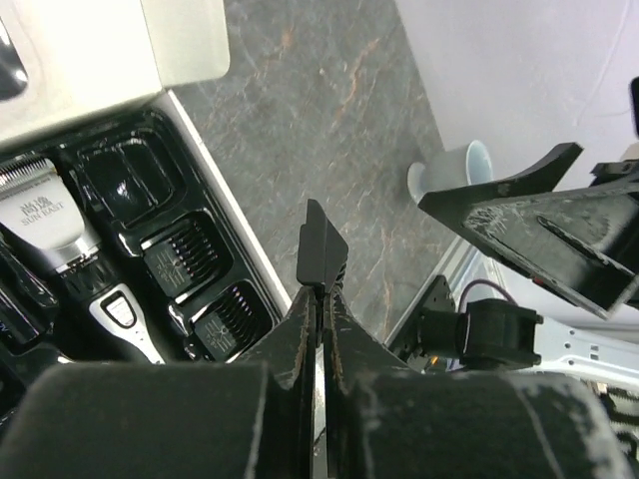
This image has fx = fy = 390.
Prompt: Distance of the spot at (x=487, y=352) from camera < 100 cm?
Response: Yes.

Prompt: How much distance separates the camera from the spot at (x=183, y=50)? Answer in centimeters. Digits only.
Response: 22.4

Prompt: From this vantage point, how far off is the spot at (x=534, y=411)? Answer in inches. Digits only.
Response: 1.2

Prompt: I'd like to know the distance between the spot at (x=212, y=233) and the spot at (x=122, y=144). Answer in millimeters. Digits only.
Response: 80

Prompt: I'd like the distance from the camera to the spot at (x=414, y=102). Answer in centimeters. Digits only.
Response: 59.9

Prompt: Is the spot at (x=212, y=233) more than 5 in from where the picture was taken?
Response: Yes.

